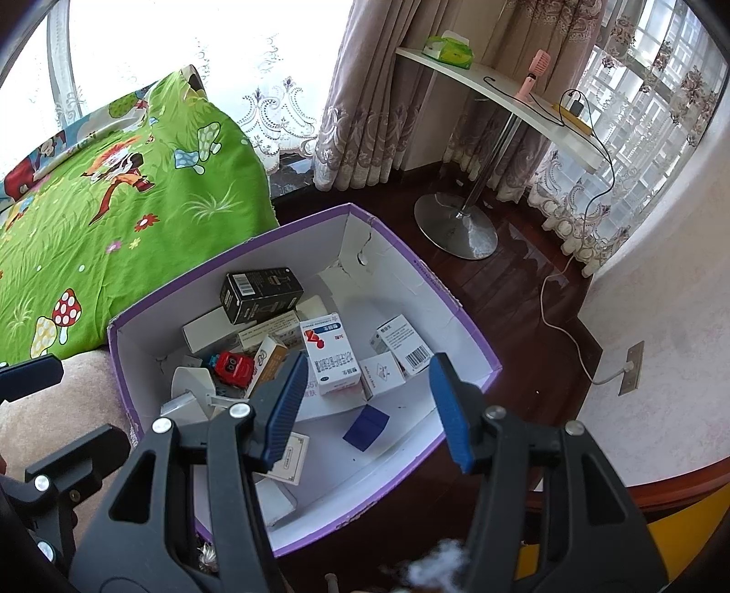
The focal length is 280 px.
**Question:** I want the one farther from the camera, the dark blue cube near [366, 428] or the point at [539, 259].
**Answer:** The point at [539, 259]

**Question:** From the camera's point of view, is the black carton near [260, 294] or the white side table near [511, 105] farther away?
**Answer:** The white side table

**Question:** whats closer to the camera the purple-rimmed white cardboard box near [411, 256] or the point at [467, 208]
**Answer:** The purple-rimmed white cardboard box near [411, 256]

